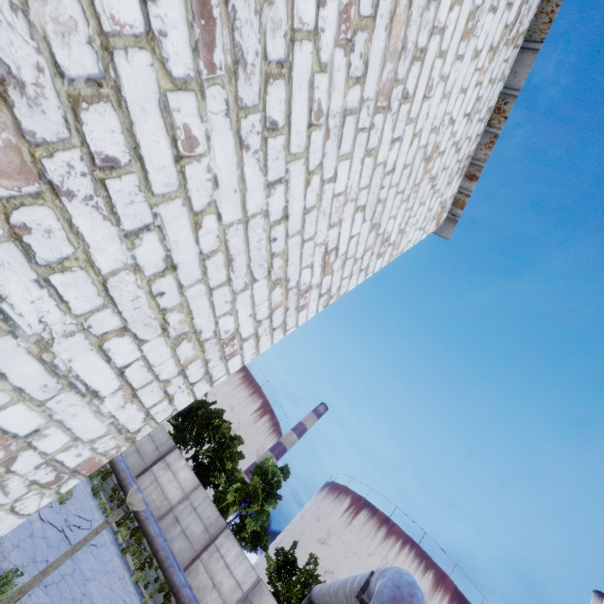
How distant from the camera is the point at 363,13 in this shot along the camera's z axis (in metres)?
2.48

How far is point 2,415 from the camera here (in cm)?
221

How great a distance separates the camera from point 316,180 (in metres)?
3.21

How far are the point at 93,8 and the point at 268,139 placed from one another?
50.7 inches

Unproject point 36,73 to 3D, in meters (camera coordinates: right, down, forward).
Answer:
(-1.25, -1.07, 1.42)

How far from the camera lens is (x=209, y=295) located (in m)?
3.03

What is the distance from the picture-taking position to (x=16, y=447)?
2441 mm

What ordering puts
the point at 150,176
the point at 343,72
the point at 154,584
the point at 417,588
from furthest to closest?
1. the point at 154,584
2. the point at 417,588
3. the point at 343,72
4. the point at 150,176

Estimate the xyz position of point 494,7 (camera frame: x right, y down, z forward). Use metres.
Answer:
(2.38, -3.65, 3.74)

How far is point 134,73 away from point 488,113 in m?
6.11

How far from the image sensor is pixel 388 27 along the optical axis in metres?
2.75

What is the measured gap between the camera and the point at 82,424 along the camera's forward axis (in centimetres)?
279

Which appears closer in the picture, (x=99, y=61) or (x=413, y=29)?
(x=99, y=61)

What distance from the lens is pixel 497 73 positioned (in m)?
4.82

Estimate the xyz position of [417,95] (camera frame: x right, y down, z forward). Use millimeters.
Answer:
(1392, -2483, 3637)

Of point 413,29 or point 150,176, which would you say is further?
point 413,29

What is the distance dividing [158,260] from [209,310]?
0.88 metres

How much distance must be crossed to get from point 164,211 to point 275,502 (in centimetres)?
2369

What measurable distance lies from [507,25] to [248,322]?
542 cm

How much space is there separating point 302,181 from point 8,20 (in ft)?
7.14

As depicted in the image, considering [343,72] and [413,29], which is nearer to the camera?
[343,72]

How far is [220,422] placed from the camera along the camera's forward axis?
24406 mm

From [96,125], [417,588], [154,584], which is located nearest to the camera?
[96,125]
